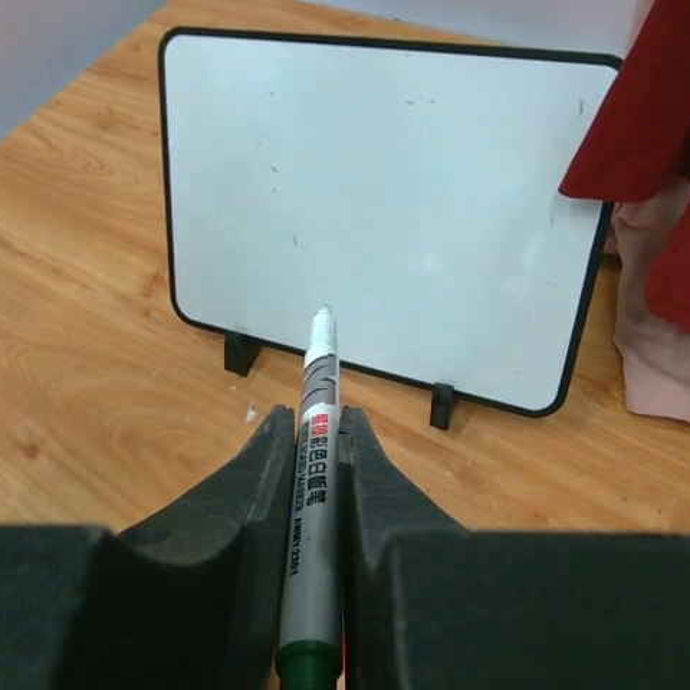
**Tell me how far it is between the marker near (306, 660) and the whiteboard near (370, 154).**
32.7cm.

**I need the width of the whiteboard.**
20.3cm.

